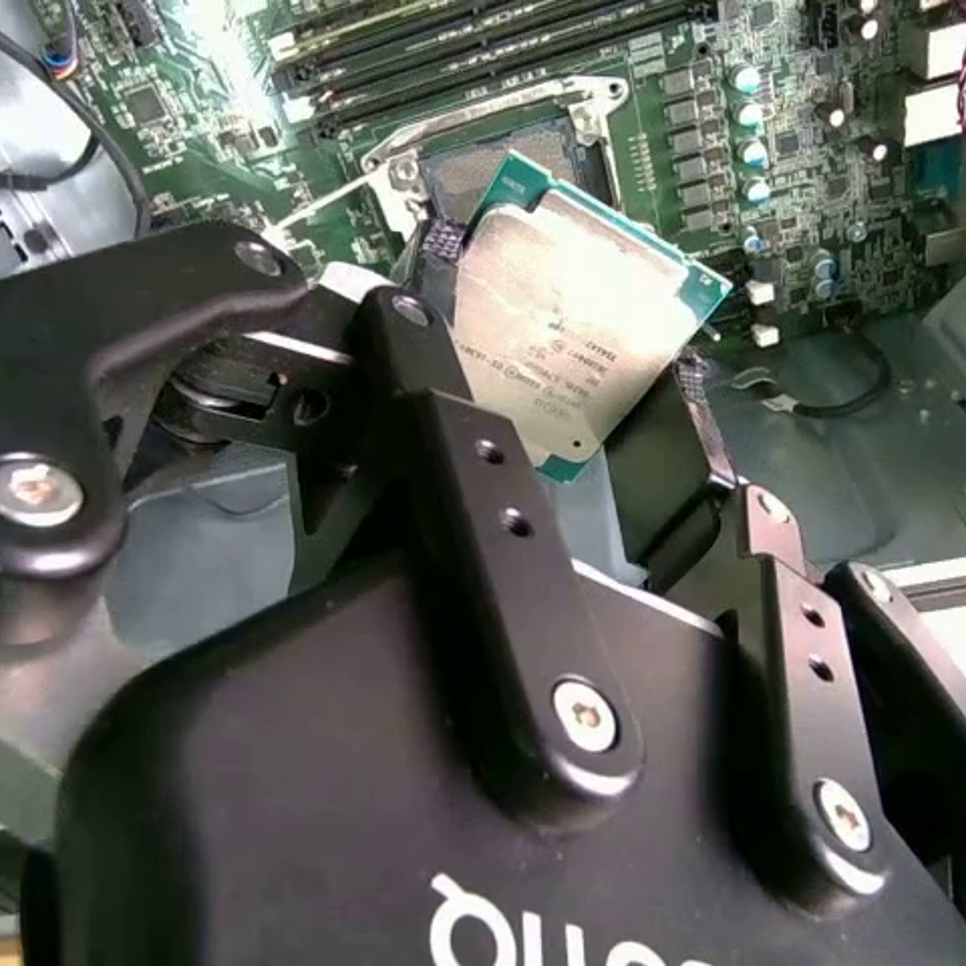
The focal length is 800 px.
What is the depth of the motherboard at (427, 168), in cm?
30.1
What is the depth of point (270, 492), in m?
0.374
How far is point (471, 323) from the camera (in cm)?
14.6
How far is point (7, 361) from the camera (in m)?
0.070
